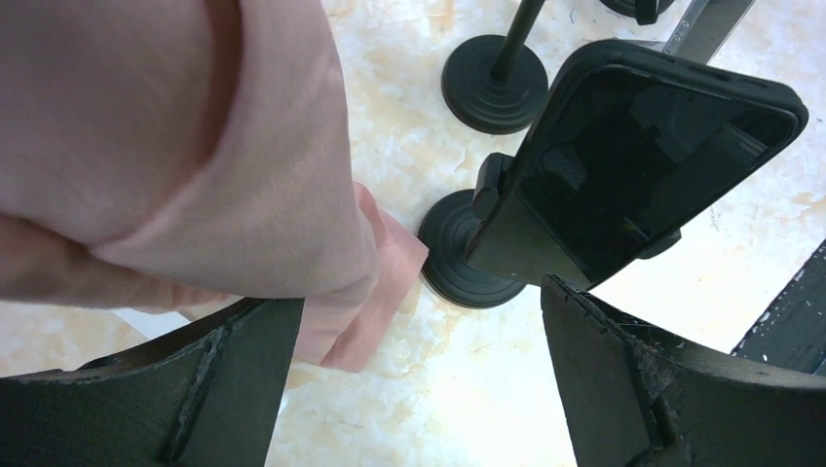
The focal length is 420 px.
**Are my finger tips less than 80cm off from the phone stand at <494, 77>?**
Yep.

